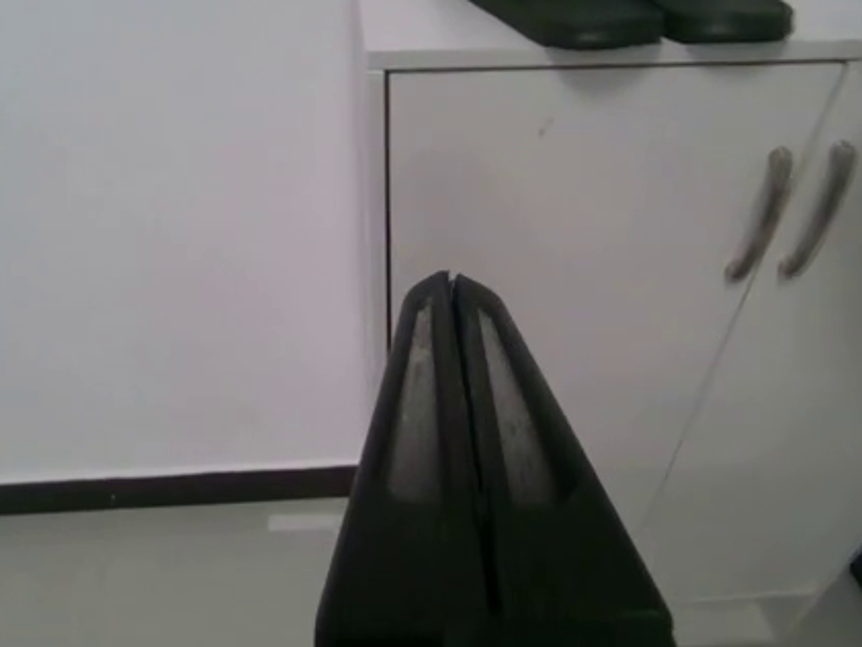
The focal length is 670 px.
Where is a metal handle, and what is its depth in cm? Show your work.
Position in the image: (842, 156)
Endpoints: (790, 279), (850, 144)
Apparent size = sqrt((850 - 790)**2 + (279 - 144)**2) = 148 px
Real size ~ 9.2 cm
Distance from the camera = focal length * real size / apparent size = 670 * 9.2 / 148 = 41.6 cm
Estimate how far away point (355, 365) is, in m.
0.832
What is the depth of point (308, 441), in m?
0.921
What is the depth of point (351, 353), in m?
0.817
